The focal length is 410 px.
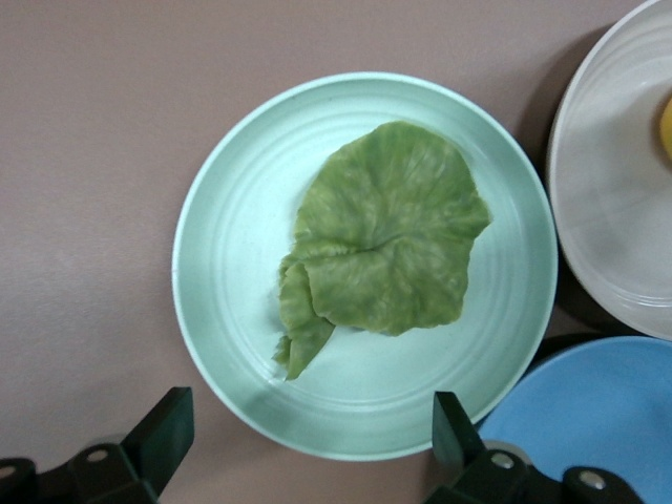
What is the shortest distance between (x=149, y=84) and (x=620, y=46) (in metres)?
0.258

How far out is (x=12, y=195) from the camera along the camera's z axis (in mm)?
210

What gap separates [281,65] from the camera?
0.220 meters

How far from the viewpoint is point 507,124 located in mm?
238

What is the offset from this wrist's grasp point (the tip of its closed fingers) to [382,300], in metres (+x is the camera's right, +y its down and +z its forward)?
(0.034, -0.038, 0.056)

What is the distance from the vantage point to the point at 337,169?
0.215 meters

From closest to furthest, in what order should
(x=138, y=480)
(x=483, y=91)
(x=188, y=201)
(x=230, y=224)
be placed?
(x=138, y=480), (x=188, y=201), (x=230, y=224), (x=483, y=91)

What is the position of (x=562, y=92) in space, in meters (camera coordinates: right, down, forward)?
(0.133, -0.097, 0.240)

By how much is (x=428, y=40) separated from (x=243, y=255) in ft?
0.520

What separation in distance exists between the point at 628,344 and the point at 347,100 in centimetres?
21.4

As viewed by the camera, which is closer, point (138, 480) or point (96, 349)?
point (138, 480)

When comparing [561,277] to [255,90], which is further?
[561,277]

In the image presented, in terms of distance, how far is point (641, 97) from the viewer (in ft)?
0.795

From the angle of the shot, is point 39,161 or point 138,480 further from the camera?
point 39,161

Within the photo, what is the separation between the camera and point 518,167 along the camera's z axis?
0.710 feet

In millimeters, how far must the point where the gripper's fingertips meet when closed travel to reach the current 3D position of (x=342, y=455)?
63

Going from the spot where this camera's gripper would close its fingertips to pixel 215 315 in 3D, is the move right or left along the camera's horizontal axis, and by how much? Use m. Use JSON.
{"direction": "left", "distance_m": 0.054}

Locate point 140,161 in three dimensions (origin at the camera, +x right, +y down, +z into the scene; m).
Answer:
(-0.106, -0.051, 0.216)

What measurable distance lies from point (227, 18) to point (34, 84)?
0.104 meters

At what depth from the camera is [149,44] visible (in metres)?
0.211

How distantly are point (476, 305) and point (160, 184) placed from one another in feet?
0.621

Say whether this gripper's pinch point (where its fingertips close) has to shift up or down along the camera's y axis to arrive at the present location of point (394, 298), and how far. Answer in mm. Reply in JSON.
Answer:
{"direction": "up", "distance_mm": 39}

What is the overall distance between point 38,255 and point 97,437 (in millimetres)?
106

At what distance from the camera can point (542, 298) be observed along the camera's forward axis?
223 millimetres

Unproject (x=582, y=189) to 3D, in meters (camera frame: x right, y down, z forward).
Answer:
(0.146, -0.040, 0.242)

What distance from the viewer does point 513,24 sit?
0.232m

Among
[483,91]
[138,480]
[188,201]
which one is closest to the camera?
[138,480]
